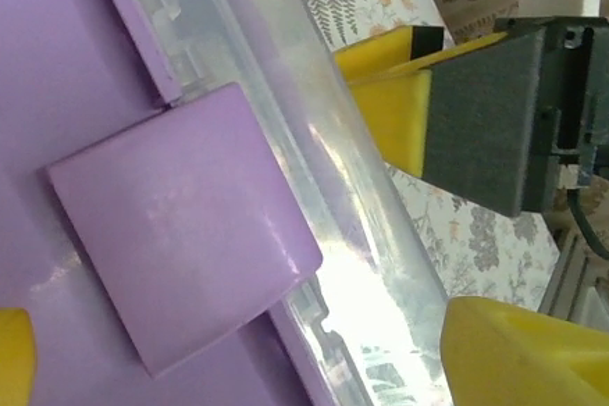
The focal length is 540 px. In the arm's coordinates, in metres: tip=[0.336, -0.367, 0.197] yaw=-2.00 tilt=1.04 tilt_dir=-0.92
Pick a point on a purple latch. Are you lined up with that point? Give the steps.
Purple latch: at (175, 241)
Where the gripper would land, going straight down: (206, 331)
Gap right in the picture ≈ -0.008 m
Gap up in the picture ≈ 0.015 m
Picture right, in the arm's axes = (cos(yaw), sin(yaw)) = (cos(-2.00), sin(-2.00)) = (-0.416, -0.909)
Picture up, in the arm's axes = (-sin(yaw), cos(yaw)) = (0.909, -0.416)
Move = gap right × picture right + gap up × picture up = -0.008 × (-0.416, -0.909) + 0.015 × (0.909, -0.416) = (0.017, 0.001) m
Goal = tip + move = (0.336, -0.367) + (0.017, 0.001) = (0.353, -0.366) m
Distance to move = √(0.017² + 0.001²) = 0.017 m
Lined up (within 0.02 m)? 0.017 < 0.02, so yes
